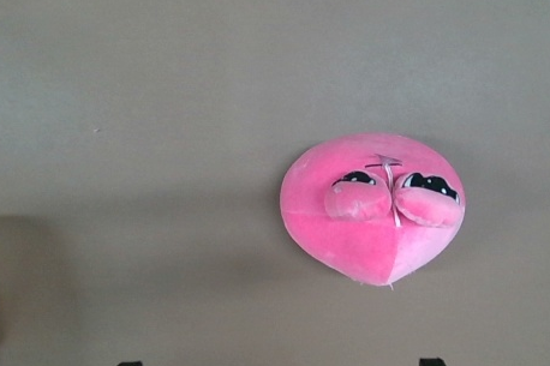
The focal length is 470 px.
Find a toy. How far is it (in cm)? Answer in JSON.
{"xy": [374, 202], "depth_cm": 35.1}
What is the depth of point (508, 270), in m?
0.556
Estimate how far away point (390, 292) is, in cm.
56.4
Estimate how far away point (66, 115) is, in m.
0.540
